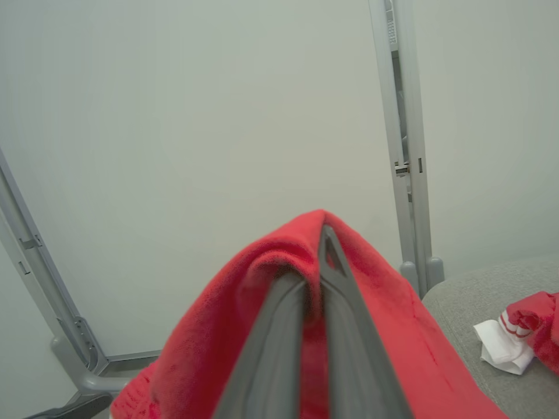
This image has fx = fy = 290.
[INFO] depth at the point at (213,113): 678 mm
[INFO] deeper of the point at (133,51) and the point at (181,299): the point at (181,299)
[INFO] the point at (446,234) distance from lens: 683 mm
[INFO] camera-to-point at (295,211) distance: 716 mm
[INFO] measured distance the point at (133,51) to the point at (24,133): 365 mm
[INFO] Distance (the point at (295,211), the point at (181,299)): 423 mm
[INFO] estimated depth of the point at (386,199): 681 mm
